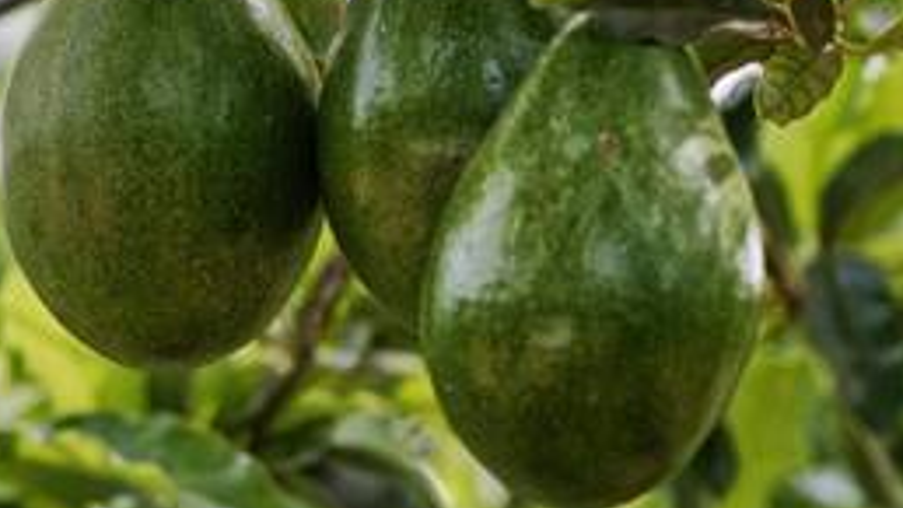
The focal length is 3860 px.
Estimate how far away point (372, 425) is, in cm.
146.7
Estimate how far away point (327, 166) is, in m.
0.978
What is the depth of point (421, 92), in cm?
95.8
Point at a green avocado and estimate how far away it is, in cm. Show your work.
Pixel: (593, 278)
Edges: (561, 506), (631, 43)
Apparent size = √((631 - 561)² + (506 - 43)²) = 468 px
True size ≈ 11.0 cm
Depth = focal length × true size / apparent size = 3860 × 11.0 / 468 = 90.7 cm
